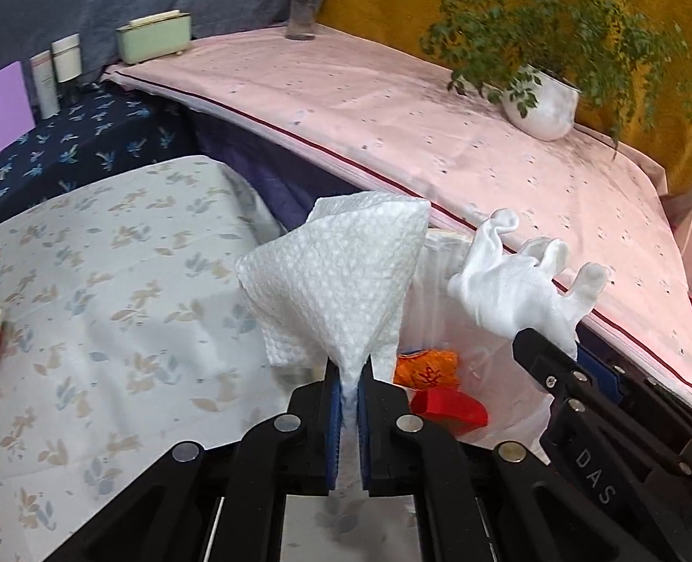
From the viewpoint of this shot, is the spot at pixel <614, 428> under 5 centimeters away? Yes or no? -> No
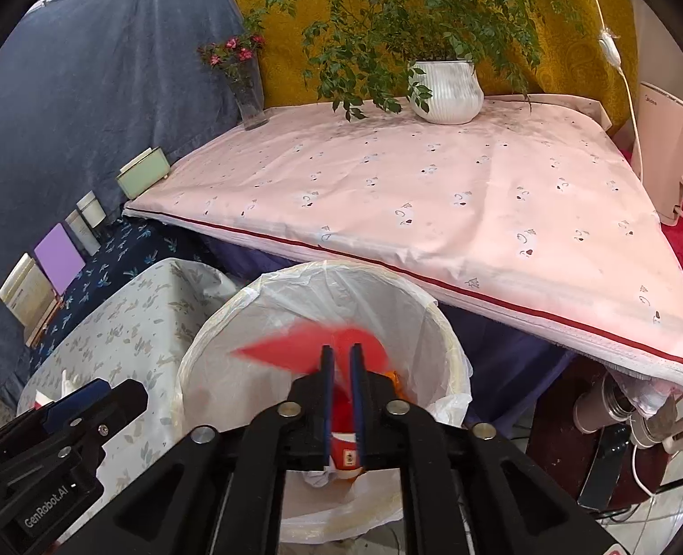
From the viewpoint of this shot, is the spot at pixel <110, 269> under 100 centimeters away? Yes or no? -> Yes
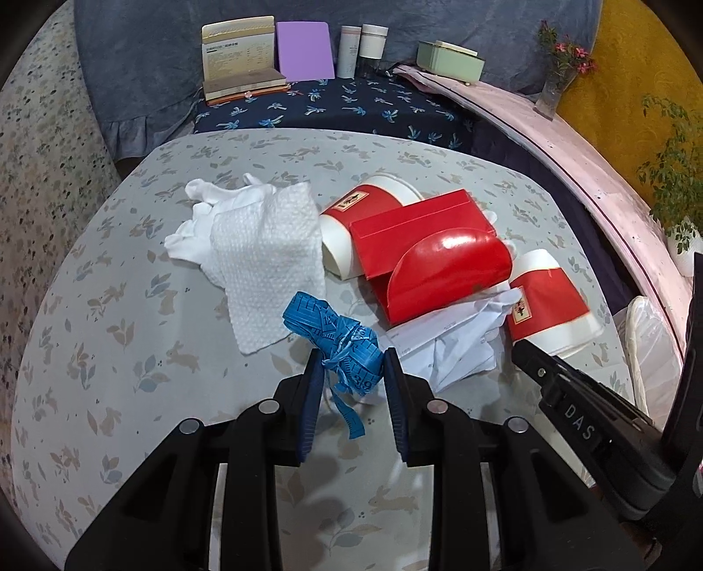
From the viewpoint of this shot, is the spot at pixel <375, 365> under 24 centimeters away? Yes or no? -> Yes
